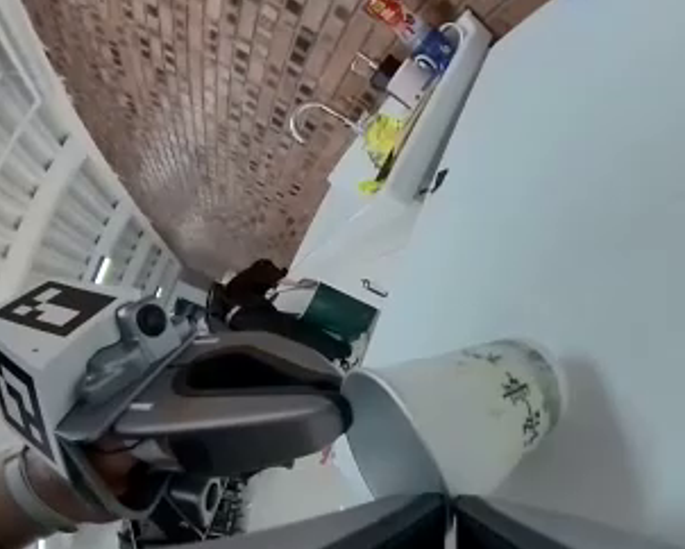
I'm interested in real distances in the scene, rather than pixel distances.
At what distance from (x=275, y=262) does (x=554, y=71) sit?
3.462 metres

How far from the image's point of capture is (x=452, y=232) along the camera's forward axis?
1.220ft

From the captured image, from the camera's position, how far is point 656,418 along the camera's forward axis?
0.098 m

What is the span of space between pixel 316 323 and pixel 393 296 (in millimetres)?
2120

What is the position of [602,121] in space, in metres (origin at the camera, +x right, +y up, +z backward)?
(0.198, 0.135, -0.218)

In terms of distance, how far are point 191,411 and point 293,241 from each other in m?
2.681

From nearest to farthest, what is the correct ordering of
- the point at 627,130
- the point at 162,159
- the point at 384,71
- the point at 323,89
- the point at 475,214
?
the point at 627,130 → the point at 475,214 → the point at 384,71 → the point at 323,89 → the point at 162,159

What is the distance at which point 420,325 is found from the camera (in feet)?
1.121

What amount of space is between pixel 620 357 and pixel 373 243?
0.683 m

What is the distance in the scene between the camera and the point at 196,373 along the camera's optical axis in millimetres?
177

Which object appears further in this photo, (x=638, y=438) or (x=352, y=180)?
(x=352, y=180)

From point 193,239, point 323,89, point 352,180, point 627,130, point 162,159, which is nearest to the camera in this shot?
point 627,130

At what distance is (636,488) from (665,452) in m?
0.021

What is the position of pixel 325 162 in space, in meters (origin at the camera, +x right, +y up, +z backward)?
(-0.084, 0.484, -1.519)

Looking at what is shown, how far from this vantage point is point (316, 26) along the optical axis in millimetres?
876

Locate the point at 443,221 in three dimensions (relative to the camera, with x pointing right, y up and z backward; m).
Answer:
(0.120, 0.067, -0.408)

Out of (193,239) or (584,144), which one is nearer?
(584,144)

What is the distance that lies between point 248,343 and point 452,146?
17.99 inches

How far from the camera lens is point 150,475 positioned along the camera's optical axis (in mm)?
159

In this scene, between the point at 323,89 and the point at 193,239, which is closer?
the point at 323,89

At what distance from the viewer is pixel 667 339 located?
108 millimetres

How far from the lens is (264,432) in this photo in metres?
0.135

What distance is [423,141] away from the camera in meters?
0.567
